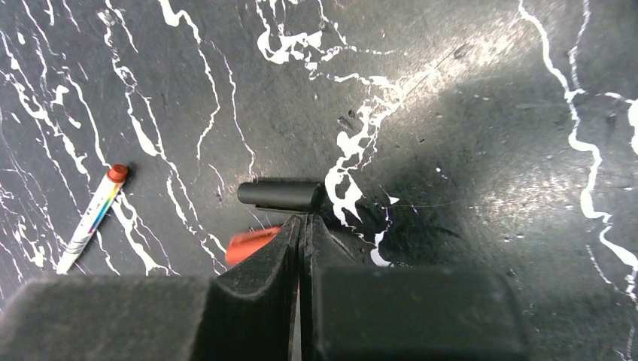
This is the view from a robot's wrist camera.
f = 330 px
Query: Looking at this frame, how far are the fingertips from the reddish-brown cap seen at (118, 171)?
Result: 12.4 cm.
